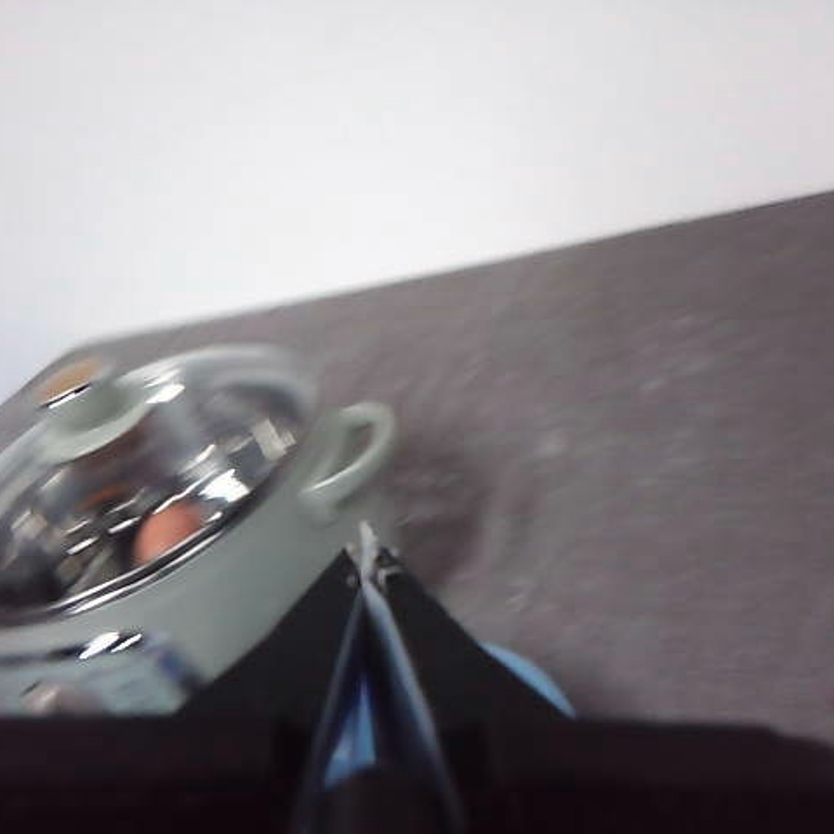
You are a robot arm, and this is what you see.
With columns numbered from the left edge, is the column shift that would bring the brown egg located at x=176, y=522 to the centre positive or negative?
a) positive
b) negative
a
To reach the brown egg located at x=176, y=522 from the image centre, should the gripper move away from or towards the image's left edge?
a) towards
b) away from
a
